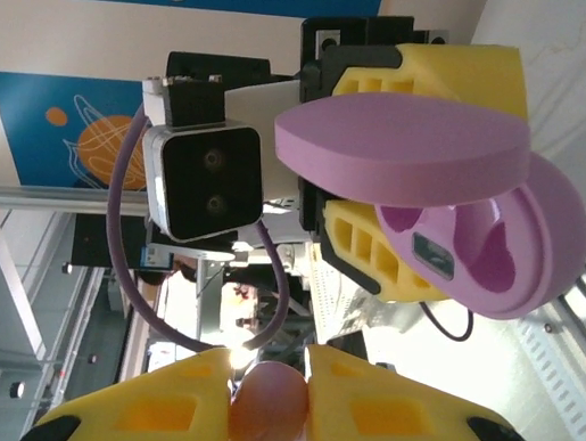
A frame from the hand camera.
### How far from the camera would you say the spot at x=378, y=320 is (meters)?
About 0.999 meters

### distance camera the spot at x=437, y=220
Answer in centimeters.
About 10.9 centimeters

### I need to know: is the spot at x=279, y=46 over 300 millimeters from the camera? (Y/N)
Y

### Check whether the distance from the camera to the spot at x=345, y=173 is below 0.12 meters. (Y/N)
Y

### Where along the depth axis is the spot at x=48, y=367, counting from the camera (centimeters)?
About 470.5 centimeters

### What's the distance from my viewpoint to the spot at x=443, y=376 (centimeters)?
About 71.3 centimeters

